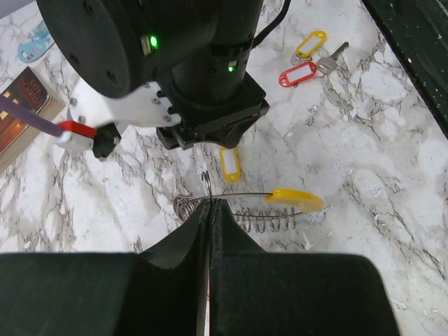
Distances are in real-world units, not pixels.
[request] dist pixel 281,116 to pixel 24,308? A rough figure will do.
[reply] Approximately 34 centimetres
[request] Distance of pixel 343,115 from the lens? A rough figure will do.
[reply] Approximately 33 centimetres
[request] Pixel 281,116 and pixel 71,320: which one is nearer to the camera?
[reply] Pixel 71,320
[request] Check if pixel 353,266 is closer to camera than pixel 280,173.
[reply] Yes
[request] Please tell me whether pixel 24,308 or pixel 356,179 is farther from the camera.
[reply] Pixel 356,179
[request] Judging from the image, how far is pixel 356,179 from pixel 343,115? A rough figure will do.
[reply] Approximately 8 centimetres
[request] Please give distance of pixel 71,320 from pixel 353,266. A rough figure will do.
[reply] Approximately 3 centimetres
